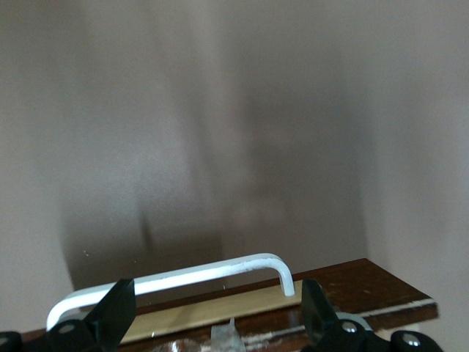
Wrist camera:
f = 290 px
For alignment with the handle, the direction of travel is left.
